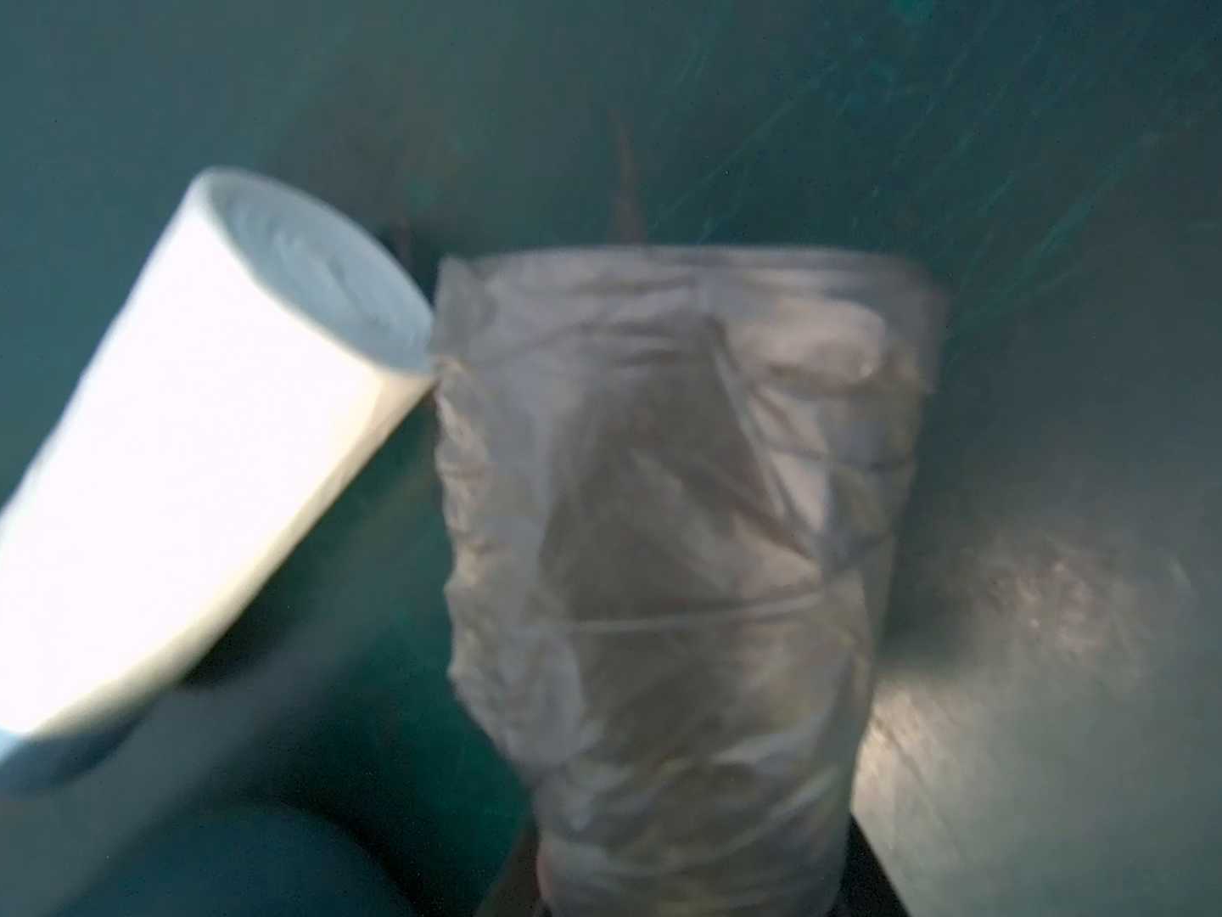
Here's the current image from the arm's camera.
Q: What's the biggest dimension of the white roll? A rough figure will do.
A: 0.14 m
